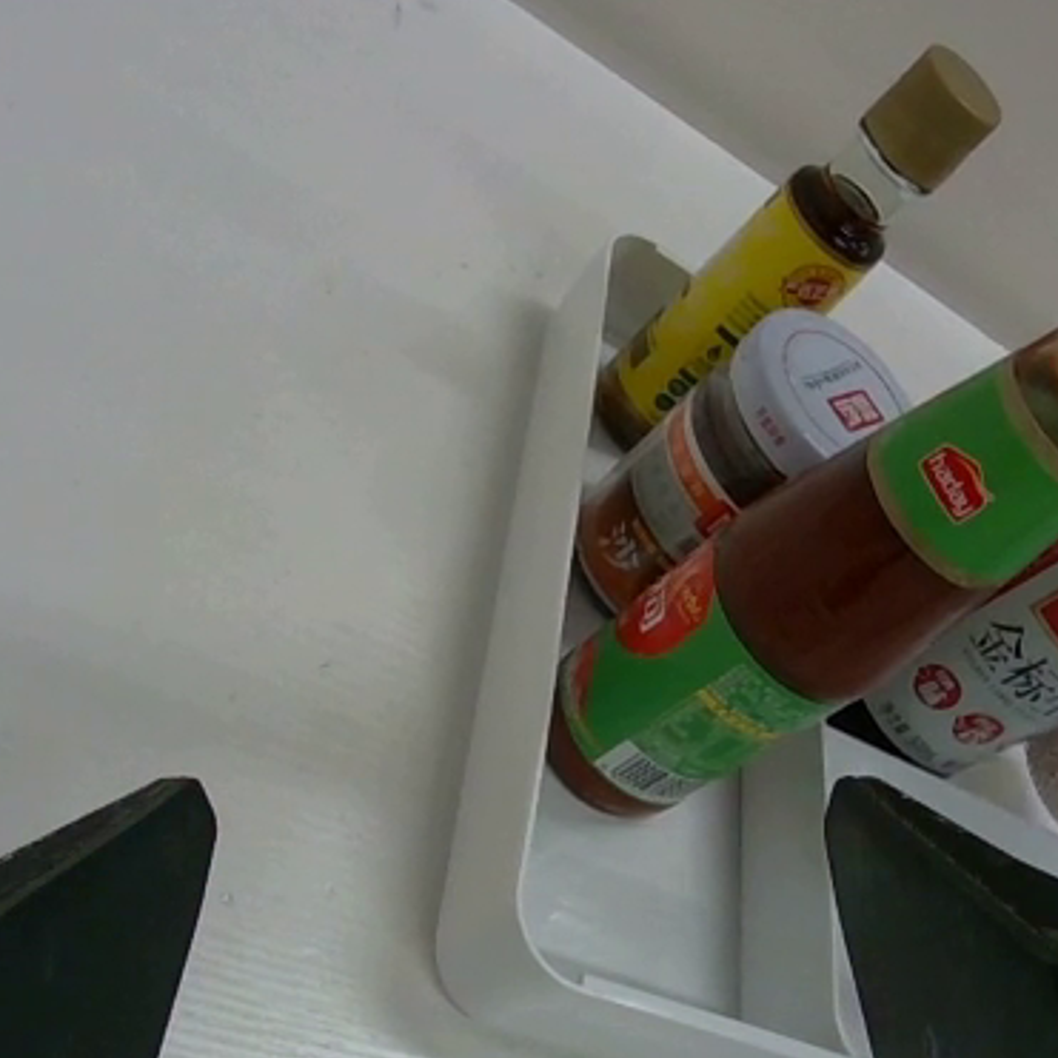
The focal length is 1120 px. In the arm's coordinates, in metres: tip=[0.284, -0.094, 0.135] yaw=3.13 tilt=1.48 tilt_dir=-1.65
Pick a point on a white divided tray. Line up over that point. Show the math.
White divided tray: at (668, 948)
Going straight down, the gripper lands at: (212, 1028)
Gap right in the picture ~ 0.122 m
Gap up in the picture ~ 0.039 m
Picture right, in the arm's axes = (cos(yaw), sin(yaw)) = (cos(3.13), sin(3.13)) = (-1.000, 0.012)
Picture up, in the arm's axes = (-sin(yaw), cos(yaw)) = (-0.012, -1.000)
Move = gap right * picture right + gap up * picture up = 0.122 * (-1.000, 0.012) + 0.039 * (-0.012, -1.000) = (-0.122, -0.038) m
Target = tip + move = (0.284, -0.094) + (-0.122, -0.038) = (0.162, -0.132) m
Distance to move = sqrt((-0.122)**2 + (-0.038)**2) = 0.128 m
Lined up before moving (within 0.02 m)? 0.128 >= 0.02, so no
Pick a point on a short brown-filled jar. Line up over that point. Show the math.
Short brown-filled jar: at (802, 392)
Going straight down, the gripper lands at: (212, 1028)
Gap right in the picture ~ 0.097 m
Gap up in the picture ~ 0.154 m
Picture right, in the arm's axes = (cos(yaw), sin(yaw)) = (cos(3.13), sin(3.13)) = (-1.000, 0.012)
Picture up, in the arm's axes = (-sin(yaw), cos(yaw)) = (-0.012, -1.000)
Move = gap right * picture right + gap up * picture up = 0.097 * (-1.000, 0.012) + 0.154 * (-0.012, -1.000) = (-0.099, -0.153) m
Target = tip + move = (0.284, -0.094) + (-0.099, -0.153) = (0.185, -0.247) m
Distance to move = sqrt((-0.099)**2 + (-0.153)**2) = 0.182 m
Lined up before moving (within 0.02 m)? 0.182 >= 0.02, so no
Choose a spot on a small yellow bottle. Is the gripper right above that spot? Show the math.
Small yellow bottle: at (814, 238)
Going straight down, the gripper lands at: (212, 1028)
Gap right in the picture ~ 0.104 m
Gap up in the picture ~ 0.213 m
Picture right, in the arm's axes = (cos(yaw), sin(yaw)) = (cos(3.13), sin(3.13)) = (-1.000, 0.012)
Picture up, in the arm's axes = (-sin(yaw), cos(yaw)) = (-0.012, -1.000)
Move = gap right * picture right + gap up * picture up = 0.104 * (-1.000, 0.012) + 0.213 * (-0.012, -1.000) = (-0.107, -0.212) m
Target = tip + move = (0.284, -0.094) + (-0.107, -0.212) = (0.177, -0.306) m
Distance to move = sqrt((-0.107)**2 + (-0.212)**2) = 0.237 m
Lined up (within 0.02 m)? 0.237 >= 0.02, so no
